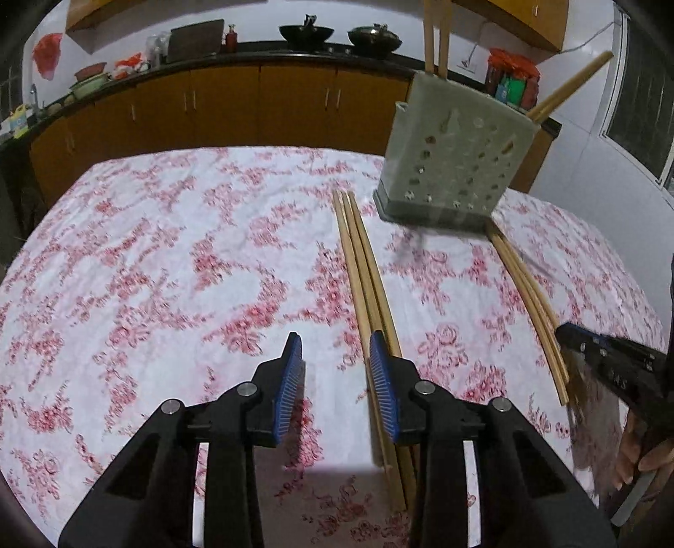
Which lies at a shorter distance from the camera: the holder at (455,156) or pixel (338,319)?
pixel (338,319)
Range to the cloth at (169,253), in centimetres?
18
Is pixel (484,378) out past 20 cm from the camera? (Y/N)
N.
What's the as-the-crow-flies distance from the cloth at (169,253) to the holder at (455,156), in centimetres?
25
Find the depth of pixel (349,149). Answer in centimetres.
132
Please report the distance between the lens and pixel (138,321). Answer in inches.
5
